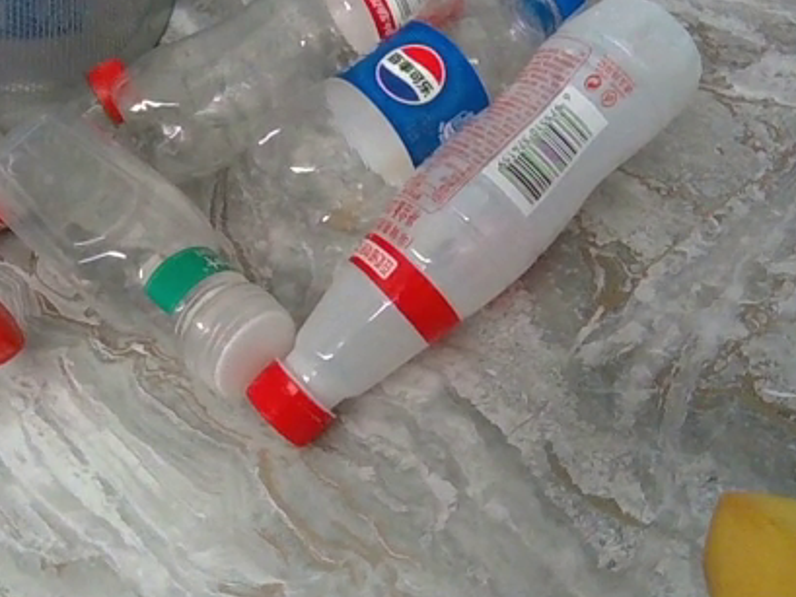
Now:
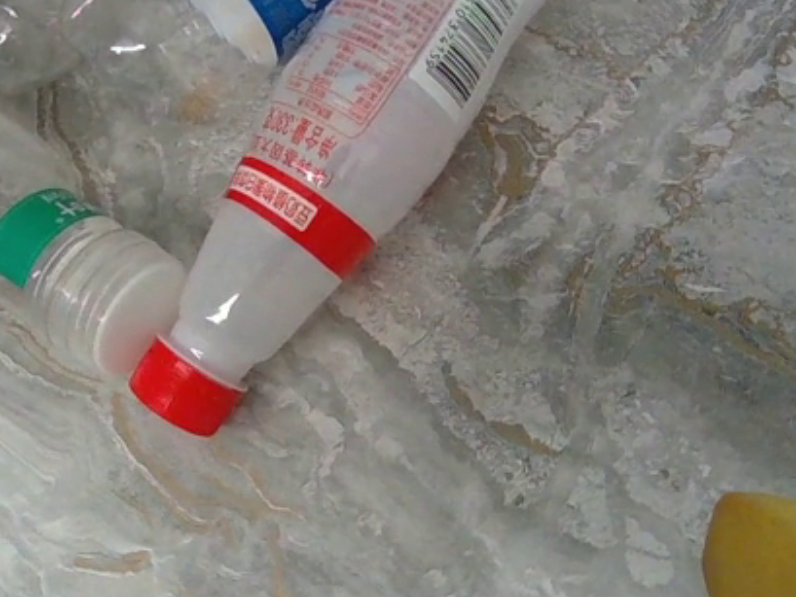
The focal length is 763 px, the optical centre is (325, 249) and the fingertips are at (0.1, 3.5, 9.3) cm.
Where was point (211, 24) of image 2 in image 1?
[359, 155]
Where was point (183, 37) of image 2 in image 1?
[335, 165]
